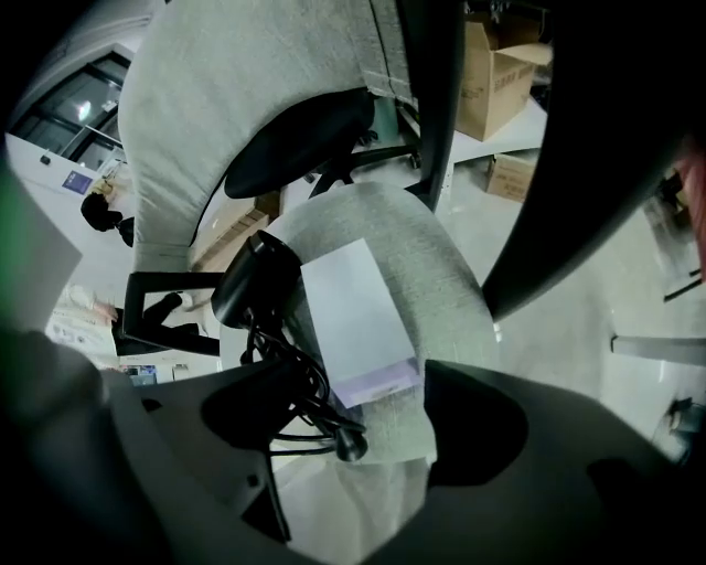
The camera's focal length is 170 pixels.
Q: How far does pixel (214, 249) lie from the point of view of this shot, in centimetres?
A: 109.8 centimetres
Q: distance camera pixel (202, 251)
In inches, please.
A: 44.4 inches
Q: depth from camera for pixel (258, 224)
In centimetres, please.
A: 90.9 centimetres
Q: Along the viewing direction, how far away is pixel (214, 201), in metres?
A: 1.088 metres
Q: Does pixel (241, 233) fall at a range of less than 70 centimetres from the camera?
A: no
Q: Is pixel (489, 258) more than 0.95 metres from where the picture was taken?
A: no
